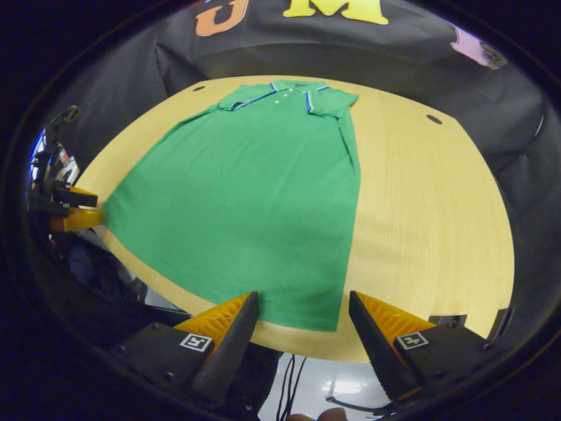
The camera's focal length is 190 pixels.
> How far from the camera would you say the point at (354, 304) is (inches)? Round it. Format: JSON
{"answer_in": 5}
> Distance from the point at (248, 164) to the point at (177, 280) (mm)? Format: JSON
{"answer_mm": 189}
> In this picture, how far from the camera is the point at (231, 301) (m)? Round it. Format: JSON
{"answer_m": 0.13}
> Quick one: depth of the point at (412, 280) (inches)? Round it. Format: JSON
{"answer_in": 6}
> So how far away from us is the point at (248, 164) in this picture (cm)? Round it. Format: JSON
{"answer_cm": 25}
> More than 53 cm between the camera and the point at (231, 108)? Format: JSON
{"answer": false}
